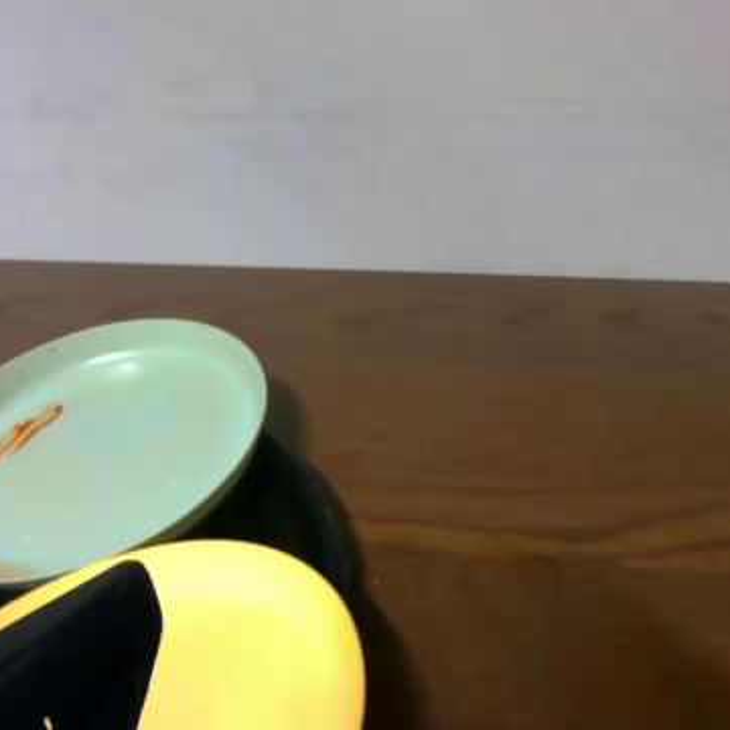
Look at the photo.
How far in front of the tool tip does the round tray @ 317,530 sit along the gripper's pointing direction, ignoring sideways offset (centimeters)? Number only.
17.8
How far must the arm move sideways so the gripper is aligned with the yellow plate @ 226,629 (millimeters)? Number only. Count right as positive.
-93
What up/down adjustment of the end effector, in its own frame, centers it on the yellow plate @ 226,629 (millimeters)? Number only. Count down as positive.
129
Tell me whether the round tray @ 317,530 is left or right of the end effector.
left
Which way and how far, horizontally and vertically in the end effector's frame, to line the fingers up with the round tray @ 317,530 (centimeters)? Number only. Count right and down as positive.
(-7.0, 13.0)
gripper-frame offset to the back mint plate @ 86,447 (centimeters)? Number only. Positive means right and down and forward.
(-20.7, 11.9, 23.3)
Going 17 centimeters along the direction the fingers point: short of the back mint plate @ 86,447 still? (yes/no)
Yes.
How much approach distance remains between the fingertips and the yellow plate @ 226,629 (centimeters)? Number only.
11.6
